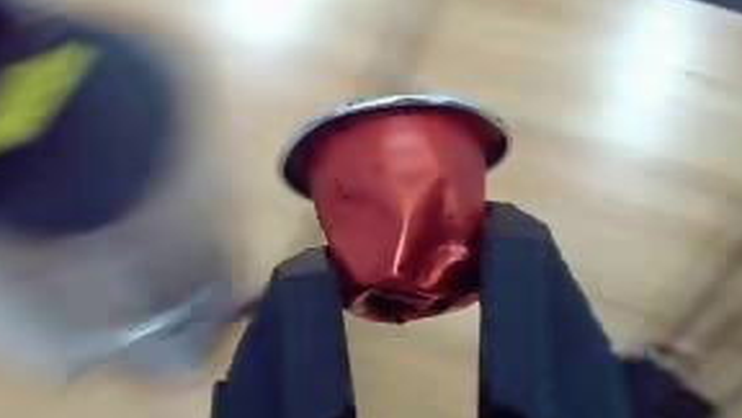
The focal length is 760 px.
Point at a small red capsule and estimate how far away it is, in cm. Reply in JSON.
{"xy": [398, 202], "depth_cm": 11.1}
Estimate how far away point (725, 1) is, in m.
1.67
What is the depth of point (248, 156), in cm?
47.1
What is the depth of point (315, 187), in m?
0.12
